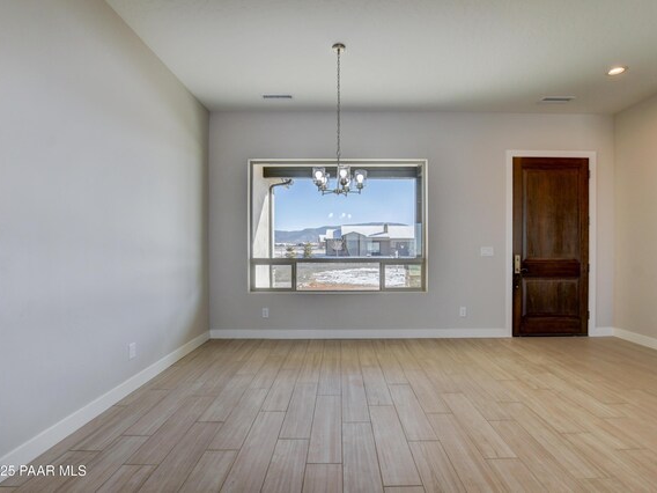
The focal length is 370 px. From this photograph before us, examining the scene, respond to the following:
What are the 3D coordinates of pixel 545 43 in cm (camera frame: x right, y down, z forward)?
(191, -179, 315)

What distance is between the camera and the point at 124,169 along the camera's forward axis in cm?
307

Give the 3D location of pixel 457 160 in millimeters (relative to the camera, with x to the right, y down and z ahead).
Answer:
(1742, -1163, 4864)

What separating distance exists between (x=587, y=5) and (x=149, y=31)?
11.4 ft

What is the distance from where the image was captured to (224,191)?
16.2 feet

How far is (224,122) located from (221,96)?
0.54 metres

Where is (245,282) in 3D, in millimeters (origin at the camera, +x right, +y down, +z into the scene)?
(-1091, 482, 4914)

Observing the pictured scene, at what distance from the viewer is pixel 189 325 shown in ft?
14.2

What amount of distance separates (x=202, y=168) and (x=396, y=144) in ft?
8.34

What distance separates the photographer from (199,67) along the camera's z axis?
12.3ft

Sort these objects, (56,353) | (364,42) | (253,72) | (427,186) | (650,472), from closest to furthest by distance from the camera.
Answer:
1. (650,472)
2. (56,353)
3. (364,42)
4. (253,72)
5. (427,186)

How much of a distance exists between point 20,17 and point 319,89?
268 cm

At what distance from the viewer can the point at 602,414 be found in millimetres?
2567

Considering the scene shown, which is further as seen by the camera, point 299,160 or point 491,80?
point 299,160

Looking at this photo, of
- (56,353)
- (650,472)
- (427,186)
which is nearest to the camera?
(650,472)

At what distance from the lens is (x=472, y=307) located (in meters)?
4.84

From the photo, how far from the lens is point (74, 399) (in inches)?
98.1

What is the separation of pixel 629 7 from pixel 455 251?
293 centimetres

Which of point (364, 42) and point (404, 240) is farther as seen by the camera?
point (404, 240)

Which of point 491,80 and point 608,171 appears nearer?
point 491,80

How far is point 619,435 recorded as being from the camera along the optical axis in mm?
2277

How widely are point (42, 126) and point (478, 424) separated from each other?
11.0ft

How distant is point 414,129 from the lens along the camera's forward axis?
4.87 meters
